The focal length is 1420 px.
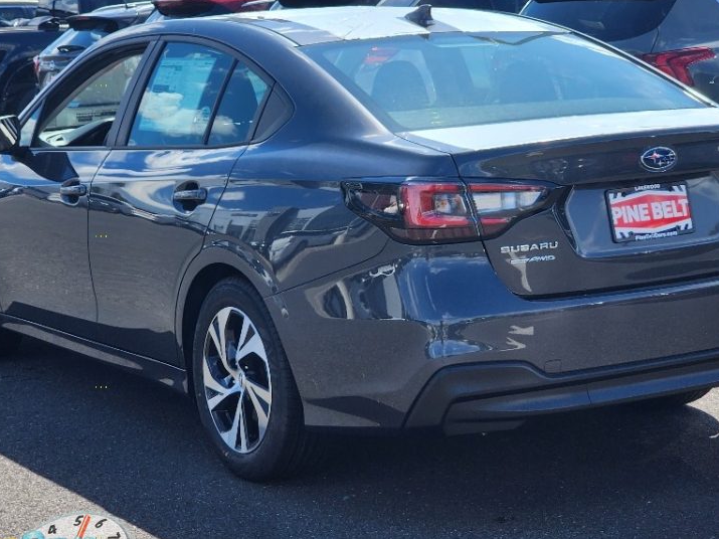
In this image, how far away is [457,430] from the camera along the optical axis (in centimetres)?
421

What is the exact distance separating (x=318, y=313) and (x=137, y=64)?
6.04 feet

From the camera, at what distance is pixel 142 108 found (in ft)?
18.4

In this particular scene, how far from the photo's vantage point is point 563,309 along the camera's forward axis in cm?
416

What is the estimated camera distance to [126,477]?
5.03 meters

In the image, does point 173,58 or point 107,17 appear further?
point 107,17

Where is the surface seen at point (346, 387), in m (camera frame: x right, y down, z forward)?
(-0.04, 0.36, 4.35)

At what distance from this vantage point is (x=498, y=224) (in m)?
4.13

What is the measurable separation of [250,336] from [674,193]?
146 cm

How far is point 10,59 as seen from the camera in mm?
19296

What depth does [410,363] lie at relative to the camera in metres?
4.16

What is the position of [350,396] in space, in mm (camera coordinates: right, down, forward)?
(-28, 388, 4352)

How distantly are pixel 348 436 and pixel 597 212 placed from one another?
109 cm

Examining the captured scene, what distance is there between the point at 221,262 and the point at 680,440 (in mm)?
1776

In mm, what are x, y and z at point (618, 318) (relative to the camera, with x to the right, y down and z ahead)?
(770, 145, 4220)

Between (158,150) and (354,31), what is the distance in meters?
0.86

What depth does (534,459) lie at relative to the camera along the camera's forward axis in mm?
5009

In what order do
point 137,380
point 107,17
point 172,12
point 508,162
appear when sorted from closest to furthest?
point 508,162, point 137,380, point 172,12, point 107,17

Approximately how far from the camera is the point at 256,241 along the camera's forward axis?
4.62 meters

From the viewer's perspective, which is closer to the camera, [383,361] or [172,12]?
[383,361]

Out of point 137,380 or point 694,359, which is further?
point 137,380

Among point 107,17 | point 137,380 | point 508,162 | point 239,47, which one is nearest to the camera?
point 508,162

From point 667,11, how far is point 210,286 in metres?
4.63
